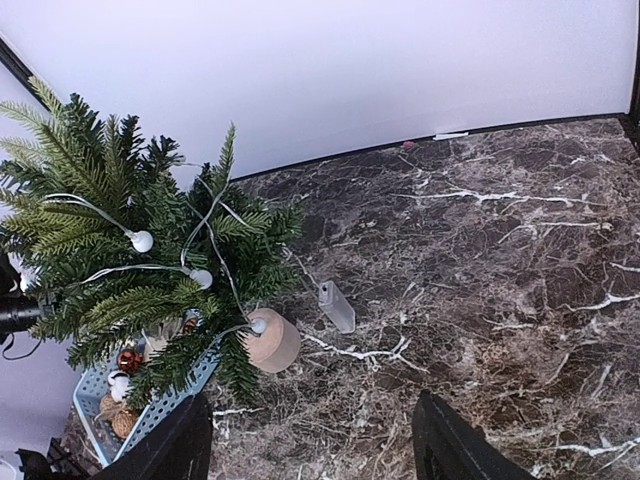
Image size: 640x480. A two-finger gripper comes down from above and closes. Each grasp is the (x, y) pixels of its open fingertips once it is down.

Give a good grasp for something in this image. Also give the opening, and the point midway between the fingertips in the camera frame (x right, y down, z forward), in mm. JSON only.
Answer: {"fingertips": [[333, 331], [339, 281]], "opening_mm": 67, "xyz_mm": [31, 78, 406]}

